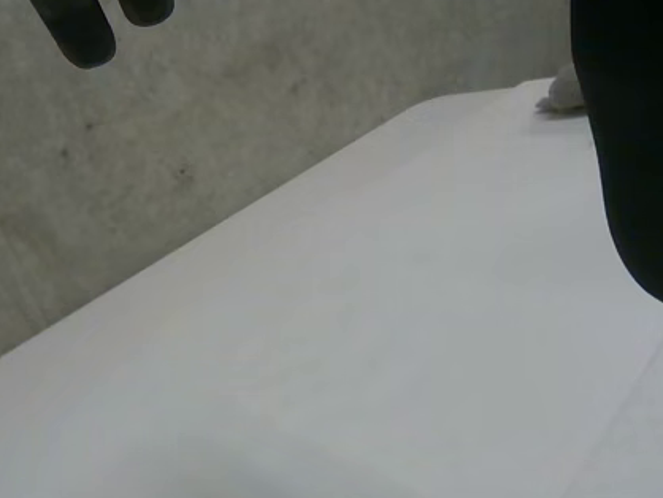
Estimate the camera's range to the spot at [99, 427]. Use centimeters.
42.5 centimeters.
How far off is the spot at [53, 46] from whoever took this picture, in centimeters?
62.3 centimeters.
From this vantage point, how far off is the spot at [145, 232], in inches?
27.9 inches.
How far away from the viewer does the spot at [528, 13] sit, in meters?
1.174 meters.
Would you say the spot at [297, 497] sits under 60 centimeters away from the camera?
Yes.
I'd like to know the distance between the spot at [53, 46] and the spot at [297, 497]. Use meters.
0.529 meters.
